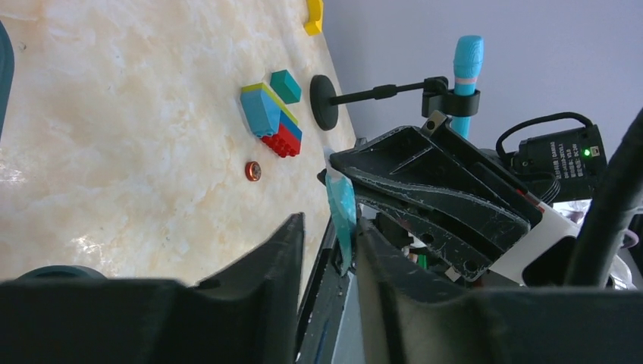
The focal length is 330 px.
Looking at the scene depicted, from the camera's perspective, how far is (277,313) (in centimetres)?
7.5

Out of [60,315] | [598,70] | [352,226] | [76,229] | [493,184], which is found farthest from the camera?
[598,70]

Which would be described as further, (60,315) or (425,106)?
(425,106)

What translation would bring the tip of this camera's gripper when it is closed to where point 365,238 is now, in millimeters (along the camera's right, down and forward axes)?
(13, 0, -37)

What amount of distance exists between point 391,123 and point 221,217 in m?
0.619

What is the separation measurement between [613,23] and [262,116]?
68.7cm

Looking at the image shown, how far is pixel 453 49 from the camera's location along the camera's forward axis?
28.31 inches

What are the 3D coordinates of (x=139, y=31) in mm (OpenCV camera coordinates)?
(-167, -134, 290)

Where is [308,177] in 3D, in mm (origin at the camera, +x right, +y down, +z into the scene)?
(-32, -9, 583)

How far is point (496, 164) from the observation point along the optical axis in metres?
0.213

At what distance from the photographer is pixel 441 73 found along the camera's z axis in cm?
75.9

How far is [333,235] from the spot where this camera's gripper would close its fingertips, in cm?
52.7

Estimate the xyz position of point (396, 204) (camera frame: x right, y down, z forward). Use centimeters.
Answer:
(4.1, 1.3, 19.3)

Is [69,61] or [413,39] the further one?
[413,39]

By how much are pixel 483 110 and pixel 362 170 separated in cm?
72.3

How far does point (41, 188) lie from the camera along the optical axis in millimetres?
213

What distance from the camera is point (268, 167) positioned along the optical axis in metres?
0.466

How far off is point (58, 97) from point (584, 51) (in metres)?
0.852

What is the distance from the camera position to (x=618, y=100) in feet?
2.286

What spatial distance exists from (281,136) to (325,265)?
0.282m

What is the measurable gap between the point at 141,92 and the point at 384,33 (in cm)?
59.0

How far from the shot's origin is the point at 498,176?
20.6 centimetres

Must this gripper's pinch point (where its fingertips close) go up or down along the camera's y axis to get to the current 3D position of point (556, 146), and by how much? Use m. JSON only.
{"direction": "up", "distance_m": 0.046}

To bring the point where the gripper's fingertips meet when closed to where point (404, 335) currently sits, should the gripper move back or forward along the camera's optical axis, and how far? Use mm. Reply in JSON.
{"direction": "back", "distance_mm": 97}

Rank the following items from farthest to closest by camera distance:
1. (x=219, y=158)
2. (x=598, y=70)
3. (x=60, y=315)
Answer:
(x=598, y=70) → (x=219, y=158) → (x=60, y=315)

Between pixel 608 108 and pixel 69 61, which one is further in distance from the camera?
pixel 608 108

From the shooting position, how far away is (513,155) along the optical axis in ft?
0.889
